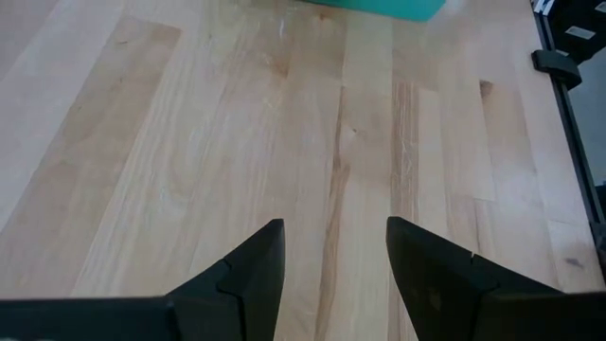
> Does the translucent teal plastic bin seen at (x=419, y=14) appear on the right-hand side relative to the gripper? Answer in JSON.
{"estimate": true}
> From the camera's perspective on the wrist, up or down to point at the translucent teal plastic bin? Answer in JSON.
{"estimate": "up"}
